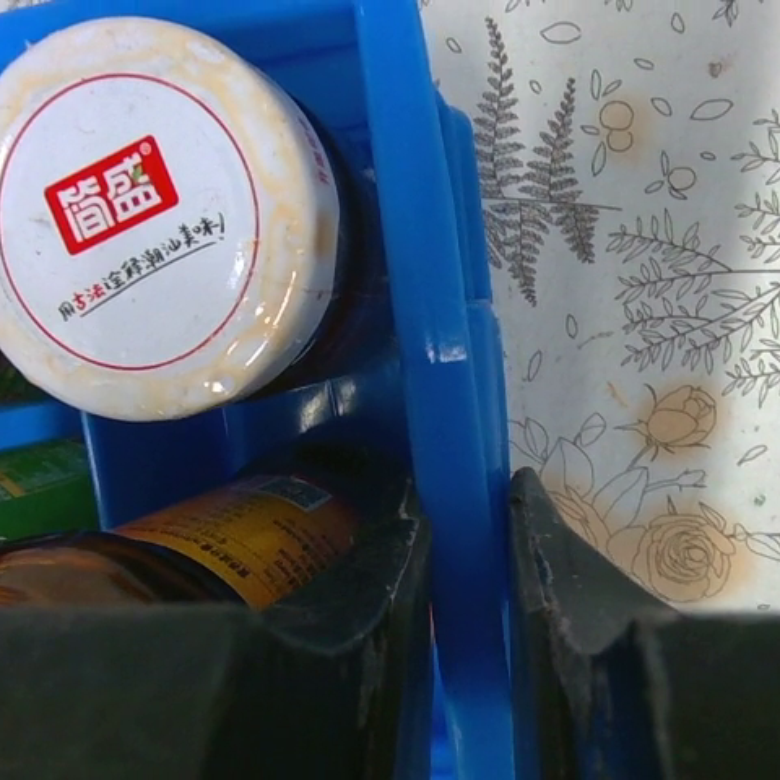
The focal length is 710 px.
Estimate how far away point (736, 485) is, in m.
0.194
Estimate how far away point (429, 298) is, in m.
0.115
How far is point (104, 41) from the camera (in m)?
0.099
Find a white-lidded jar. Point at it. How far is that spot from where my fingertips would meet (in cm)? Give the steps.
Where the fingertips would meet: pixel (474, 484), depth ≈ 14.9 cm
White-lidded jar: pixel (153, 244), depth ≈ 10.1 cm
Forward = object depth − fingertip depth = 10.1 − 14.9 = -4.8 cm
Right of the fingertips ≈ -4.6 cm
Down from the fingertips ≈ -4.1 cm
Straight-line distance = √(forward² + right² + down²) = √((-4.8)² + (-4.6)² + (-4.1)²) = 7.8 cm
